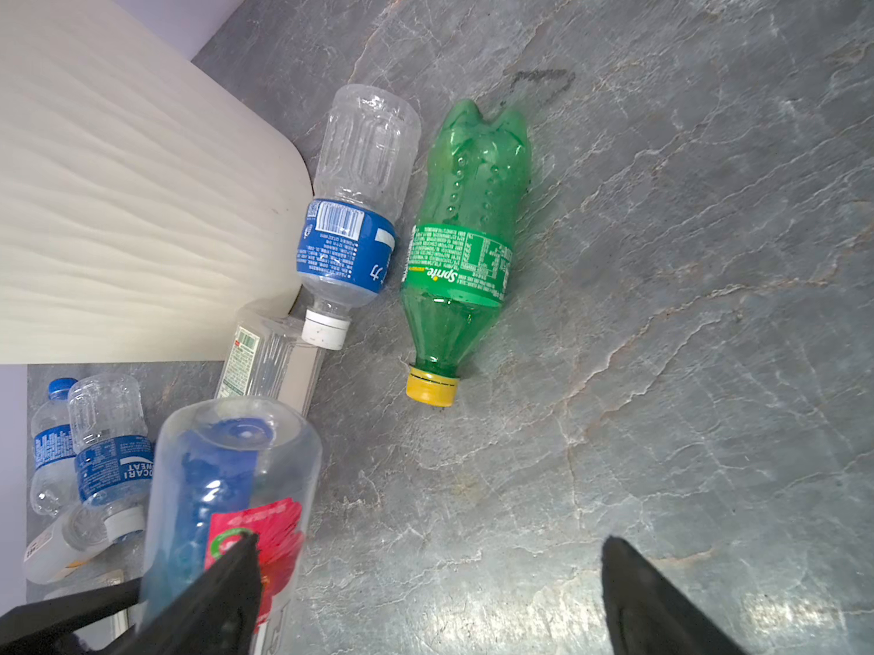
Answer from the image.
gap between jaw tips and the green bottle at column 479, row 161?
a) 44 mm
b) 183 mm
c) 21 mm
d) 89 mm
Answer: b)
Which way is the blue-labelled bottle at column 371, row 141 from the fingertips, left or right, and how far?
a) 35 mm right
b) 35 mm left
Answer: b)
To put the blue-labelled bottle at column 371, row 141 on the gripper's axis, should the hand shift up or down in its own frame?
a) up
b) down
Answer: a)
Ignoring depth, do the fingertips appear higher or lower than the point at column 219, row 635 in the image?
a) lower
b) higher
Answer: b)
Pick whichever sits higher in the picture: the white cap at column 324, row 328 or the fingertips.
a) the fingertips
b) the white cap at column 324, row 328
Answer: b)
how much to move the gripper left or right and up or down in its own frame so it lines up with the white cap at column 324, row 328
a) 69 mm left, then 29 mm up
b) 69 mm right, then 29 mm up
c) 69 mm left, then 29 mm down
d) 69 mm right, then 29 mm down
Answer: c)
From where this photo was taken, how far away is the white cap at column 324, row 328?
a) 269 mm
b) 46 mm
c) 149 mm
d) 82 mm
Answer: a)
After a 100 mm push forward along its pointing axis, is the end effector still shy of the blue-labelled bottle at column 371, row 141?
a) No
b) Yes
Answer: b)
